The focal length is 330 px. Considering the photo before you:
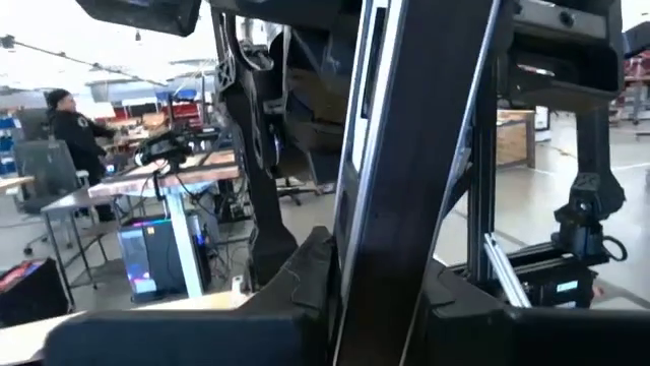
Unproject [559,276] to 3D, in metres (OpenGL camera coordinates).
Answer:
(0.435, -0.169, -0.611)

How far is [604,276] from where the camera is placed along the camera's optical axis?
6.264 feet

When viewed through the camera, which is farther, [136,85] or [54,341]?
[136,85]

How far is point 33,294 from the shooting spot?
1847mm

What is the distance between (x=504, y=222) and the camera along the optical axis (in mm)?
2704

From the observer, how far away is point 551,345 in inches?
1.43

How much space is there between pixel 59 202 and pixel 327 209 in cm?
225.8

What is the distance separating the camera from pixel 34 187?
319.9 cm

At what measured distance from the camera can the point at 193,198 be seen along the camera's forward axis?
2.05 m

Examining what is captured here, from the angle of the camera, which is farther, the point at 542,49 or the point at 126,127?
the point at 126,127

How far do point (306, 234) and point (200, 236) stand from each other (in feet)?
3.39

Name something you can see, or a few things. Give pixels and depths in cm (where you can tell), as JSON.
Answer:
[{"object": "level", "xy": [407, 153], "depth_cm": 5.8}, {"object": "person", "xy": [70, 128]}]

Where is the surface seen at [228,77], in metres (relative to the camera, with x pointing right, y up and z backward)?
(-0.126, 0.137, -0.418)

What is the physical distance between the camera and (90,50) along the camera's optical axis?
3674 millimetres

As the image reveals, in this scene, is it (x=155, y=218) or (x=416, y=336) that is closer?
(x=416, y=336)

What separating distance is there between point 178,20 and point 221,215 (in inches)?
121.19

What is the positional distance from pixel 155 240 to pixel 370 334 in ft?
7.57

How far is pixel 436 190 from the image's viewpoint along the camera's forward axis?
6.0 centimetres
